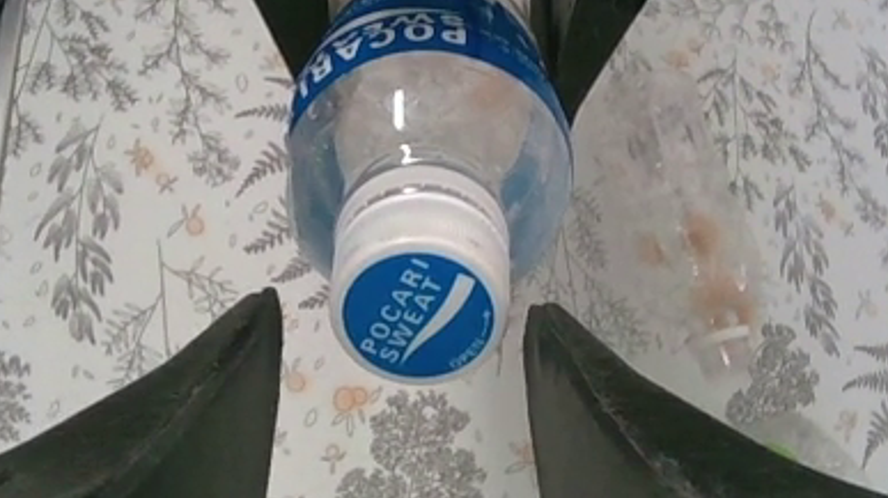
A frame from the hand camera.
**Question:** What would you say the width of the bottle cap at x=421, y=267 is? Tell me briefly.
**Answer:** Something like 1.1 in.

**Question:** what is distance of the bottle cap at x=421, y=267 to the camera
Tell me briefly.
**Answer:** Somewhere near 5.5 in.

